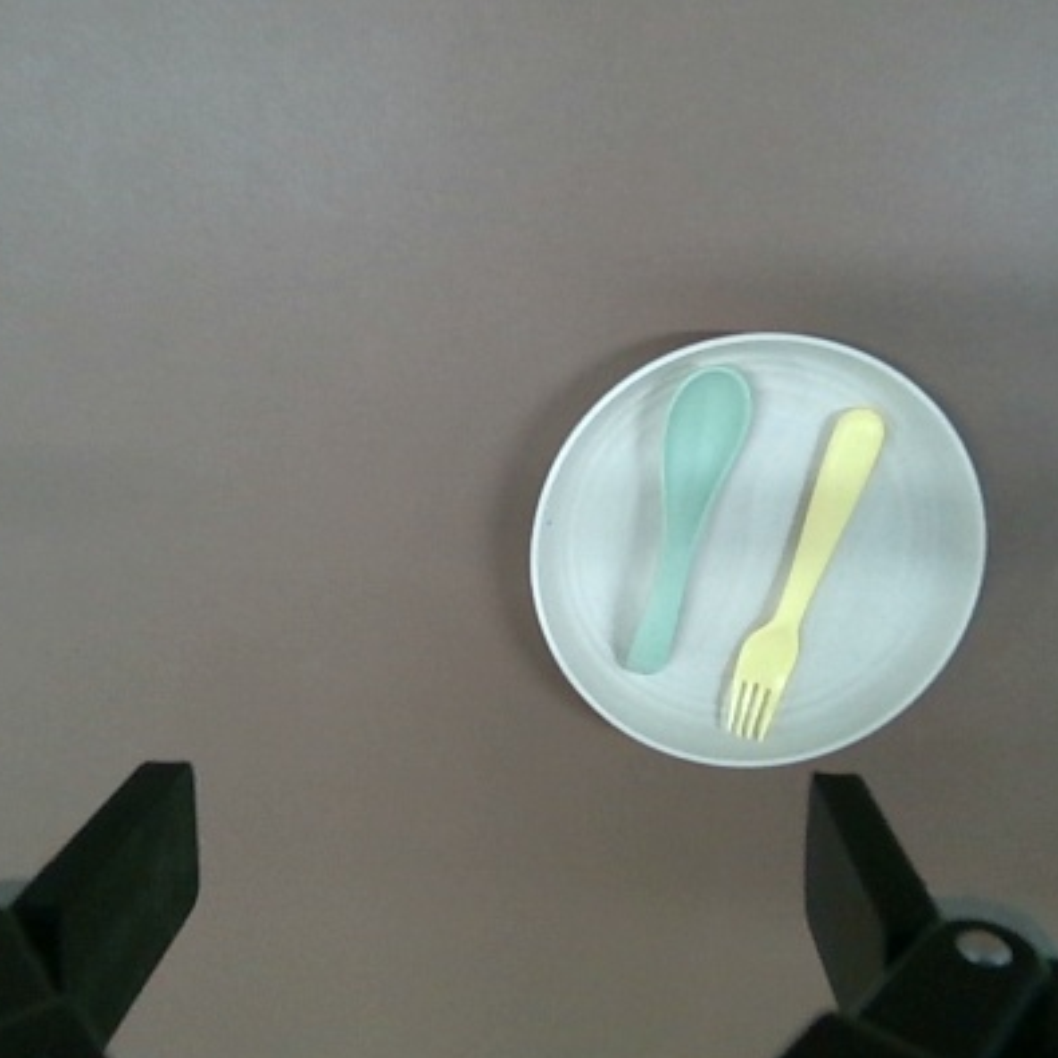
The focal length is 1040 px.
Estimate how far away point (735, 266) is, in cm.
45.0
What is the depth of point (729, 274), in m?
0.450
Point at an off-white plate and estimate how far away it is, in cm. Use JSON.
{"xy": [928, 515], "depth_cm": 46.6}
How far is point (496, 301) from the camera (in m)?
0.450
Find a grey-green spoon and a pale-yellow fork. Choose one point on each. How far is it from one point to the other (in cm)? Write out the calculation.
Grey-green spoon: at (687, 510), depth ≈ 45.7 cm
Pale-yellow fork: at (802, 571), depth ≈ 47.0 cm
Gap in the image plane ≈ 6.1 cm
Depth gap = 47.0 − 45.7 = 1.3 cm
Total distance = √(gap in the image plane² + depth gap²) = √(6.1² + 1.3²) = 6.2 cm
